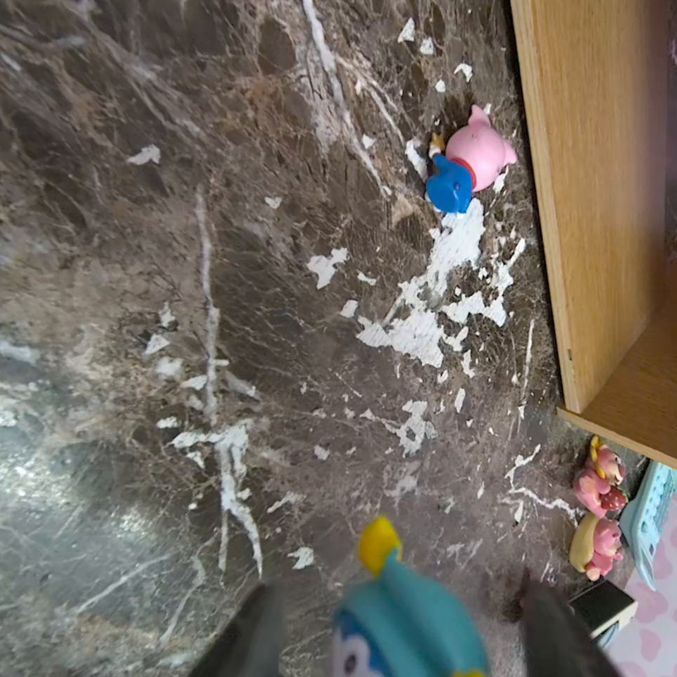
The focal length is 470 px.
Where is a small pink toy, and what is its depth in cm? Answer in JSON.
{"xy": [475, 158], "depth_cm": 22.9}
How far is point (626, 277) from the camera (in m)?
0.378
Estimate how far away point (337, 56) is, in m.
0.194
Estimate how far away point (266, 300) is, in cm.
20.1
